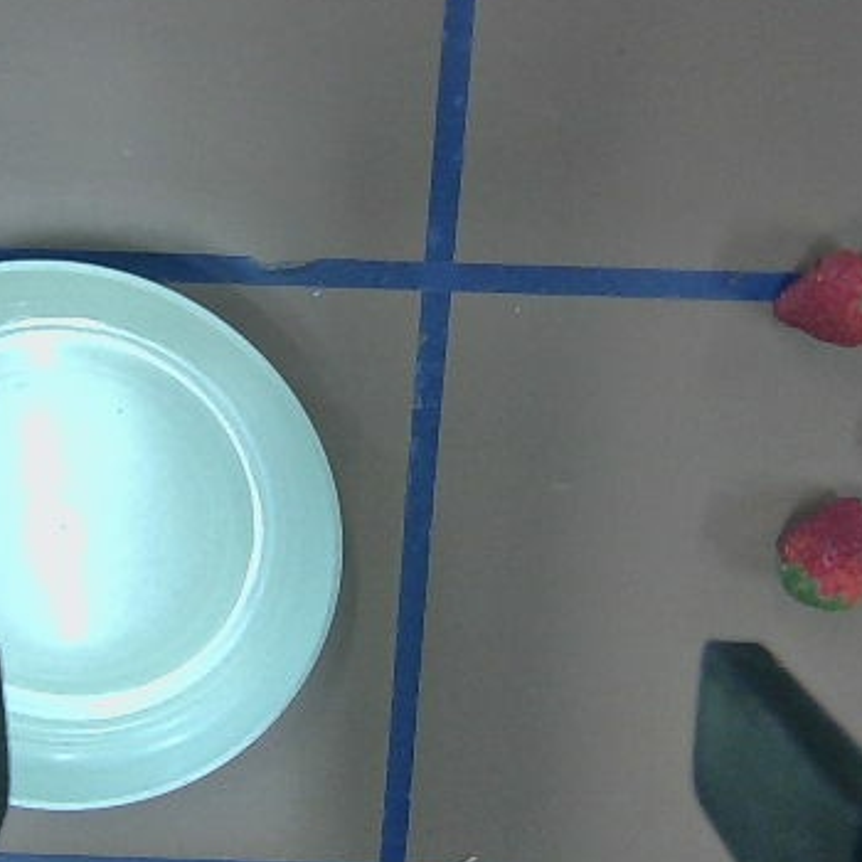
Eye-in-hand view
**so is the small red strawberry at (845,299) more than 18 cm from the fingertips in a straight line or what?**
yes

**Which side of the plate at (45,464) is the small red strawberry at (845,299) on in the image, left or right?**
right

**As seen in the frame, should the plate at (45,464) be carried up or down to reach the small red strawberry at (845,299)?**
up

